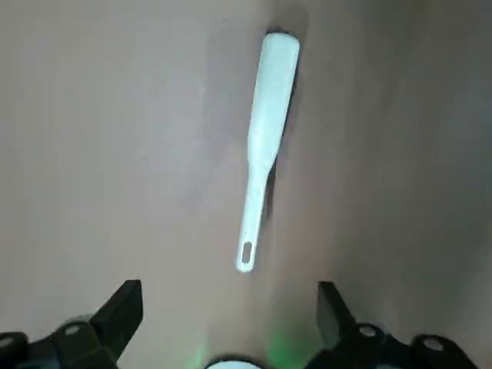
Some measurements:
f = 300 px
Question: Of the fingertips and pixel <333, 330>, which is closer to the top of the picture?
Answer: The fingertips.

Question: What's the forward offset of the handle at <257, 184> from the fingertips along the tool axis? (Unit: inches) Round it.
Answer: About 9 in.

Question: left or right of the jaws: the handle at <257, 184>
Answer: Right.

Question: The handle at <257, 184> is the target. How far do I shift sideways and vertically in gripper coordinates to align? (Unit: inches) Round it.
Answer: 1 in right, then 1 in up.

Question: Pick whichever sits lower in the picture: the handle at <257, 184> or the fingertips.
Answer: The fingertips.

